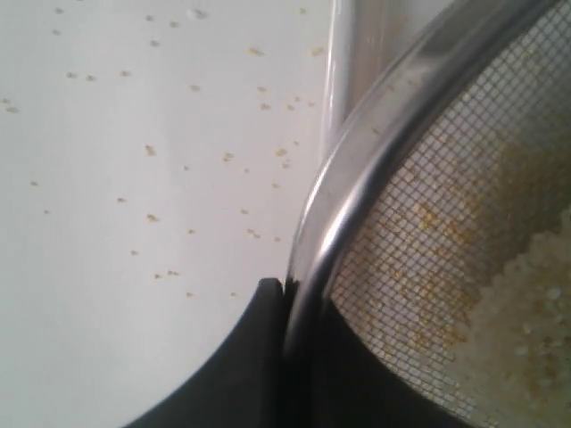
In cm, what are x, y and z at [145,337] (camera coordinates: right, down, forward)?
(-5.7, 5.9, 18.1)

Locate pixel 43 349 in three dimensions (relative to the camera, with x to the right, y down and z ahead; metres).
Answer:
(-0.098, 0.063, 0.181)

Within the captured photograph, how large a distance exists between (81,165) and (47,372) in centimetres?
9.3

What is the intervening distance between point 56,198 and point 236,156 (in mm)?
67

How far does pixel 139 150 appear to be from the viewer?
0.156m

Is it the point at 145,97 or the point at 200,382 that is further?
the point at 145,97

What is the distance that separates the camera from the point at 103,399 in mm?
190

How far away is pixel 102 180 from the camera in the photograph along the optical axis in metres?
0.159

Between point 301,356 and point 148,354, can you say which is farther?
point 148,354

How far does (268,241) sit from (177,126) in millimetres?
55

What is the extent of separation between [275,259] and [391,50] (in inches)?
3.41

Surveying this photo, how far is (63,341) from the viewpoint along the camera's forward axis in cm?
18.0

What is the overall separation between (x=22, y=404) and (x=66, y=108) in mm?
131

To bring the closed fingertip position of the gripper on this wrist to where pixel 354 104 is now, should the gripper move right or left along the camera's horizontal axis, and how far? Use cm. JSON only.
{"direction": "right", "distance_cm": 2.2}

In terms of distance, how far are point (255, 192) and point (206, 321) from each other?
5.9 cm

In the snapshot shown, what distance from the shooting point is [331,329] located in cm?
8.8

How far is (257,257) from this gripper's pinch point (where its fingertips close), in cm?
5.3

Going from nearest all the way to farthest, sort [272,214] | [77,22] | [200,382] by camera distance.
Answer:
[200,382], [77,22], [272,214]

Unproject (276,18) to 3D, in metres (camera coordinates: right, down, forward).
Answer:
(-0.003, -0.057, 0.143)

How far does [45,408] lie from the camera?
19.1 cm

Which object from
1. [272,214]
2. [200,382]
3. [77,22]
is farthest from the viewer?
[272,214]

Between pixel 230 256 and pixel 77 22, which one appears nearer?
pixel 77 22

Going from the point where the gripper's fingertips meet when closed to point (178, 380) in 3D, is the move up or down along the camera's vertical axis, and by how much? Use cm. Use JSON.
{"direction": "down", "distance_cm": 4.7}

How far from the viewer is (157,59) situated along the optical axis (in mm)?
146

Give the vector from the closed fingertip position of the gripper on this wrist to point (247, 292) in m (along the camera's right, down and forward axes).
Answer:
(-0.016, 0.007, 0.056)

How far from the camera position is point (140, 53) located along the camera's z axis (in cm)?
14.5

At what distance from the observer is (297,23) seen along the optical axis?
14.3 cm
